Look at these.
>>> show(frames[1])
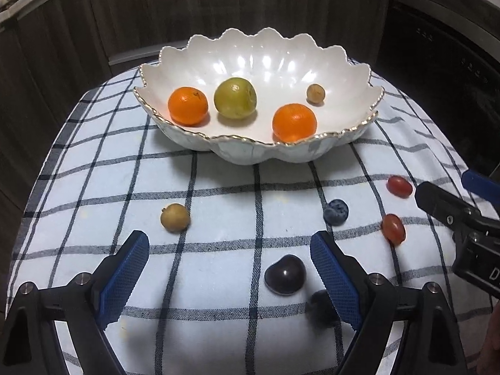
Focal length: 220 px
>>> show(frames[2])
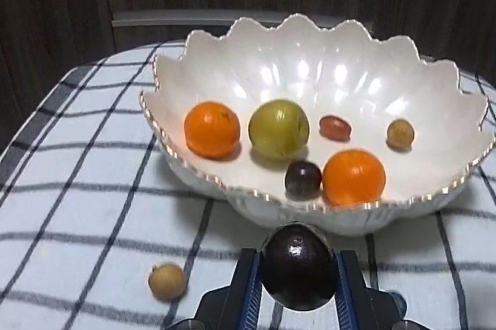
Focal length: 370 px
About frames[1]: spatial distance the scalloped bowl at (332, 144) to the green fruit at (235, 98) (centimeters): 11
